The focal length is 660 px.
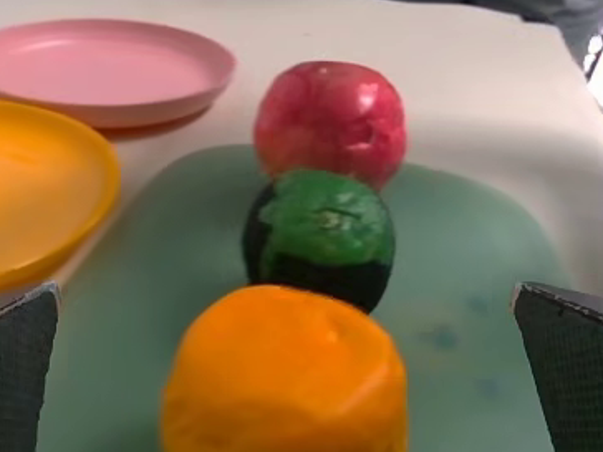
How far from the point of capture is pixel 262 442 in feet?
0.49

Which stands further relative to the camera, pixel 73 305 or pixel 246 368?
pixel 73 305

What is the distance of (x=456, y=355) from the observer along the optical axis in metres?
0.26

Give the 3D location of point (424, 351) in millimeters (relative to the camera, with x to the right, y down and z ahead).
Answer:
(48, 49, 260)

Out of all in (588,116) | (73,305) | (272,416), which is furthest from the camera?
(588,116)

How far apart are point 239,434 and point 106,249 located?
165 millimetres

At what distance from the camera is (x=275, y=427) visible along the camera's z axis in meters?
0.15

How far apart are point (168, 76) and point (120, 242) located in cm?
23.7

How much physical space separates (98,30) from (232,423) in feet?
1.61

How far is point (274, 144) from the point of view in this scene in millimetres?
315

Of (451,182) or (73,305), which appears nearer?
(73,305)

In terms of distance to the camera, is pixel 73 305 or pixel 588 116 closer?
pixel 73 305

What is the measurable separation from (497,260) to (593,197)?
0.361ft

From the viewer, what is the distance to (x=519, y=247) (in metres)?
0.34

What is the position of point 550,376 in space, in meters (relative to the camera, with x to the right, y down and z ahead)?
(0.035, 0.021, 0.096)

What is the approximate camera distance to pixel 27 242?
287 mm

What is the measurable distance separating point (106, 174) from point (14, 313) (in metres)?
0.26

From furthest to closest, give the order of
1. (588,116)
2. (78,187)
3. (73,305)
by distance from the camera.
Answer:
(588,116) > (78,187) > (73,305)

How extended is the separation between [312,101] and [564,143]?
239 millimetres

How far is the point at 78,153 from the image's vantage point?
0.36m

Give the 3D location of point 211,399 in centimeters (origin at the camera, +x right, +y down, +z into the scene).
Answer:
(-2.2, 4.3, 15.8)

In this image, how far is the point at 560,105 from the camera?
0.54 m

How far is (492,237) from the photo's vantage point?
343 millimetres
